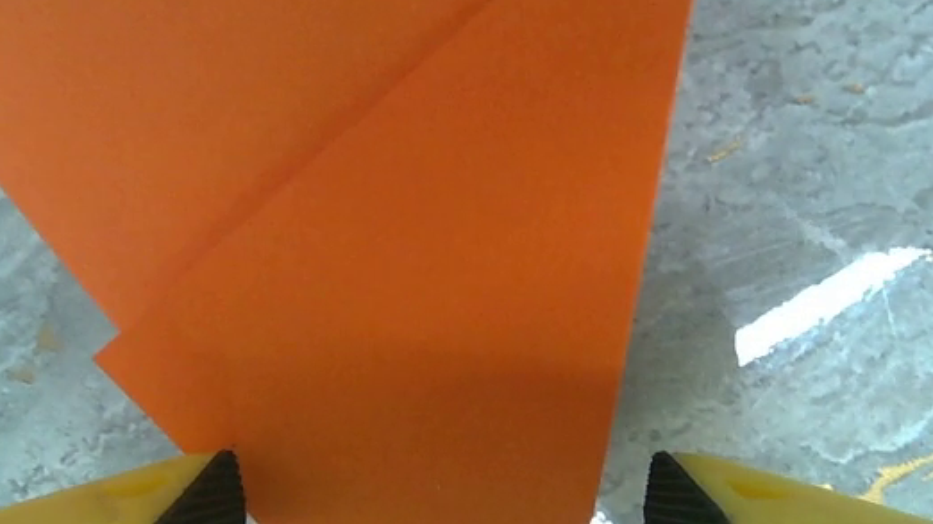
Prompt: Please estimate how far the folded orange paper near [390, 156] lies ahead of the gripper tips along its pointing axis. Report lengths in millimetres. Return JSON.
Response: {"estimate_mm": 28}

